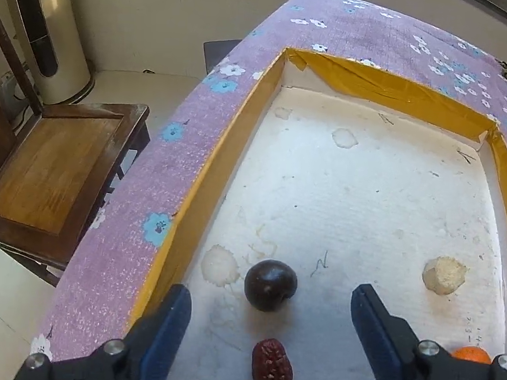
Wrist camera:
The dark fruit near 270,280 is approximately 2.7 centimeters in width.
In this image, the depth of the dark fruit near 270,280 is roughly 14.2 centimeters.
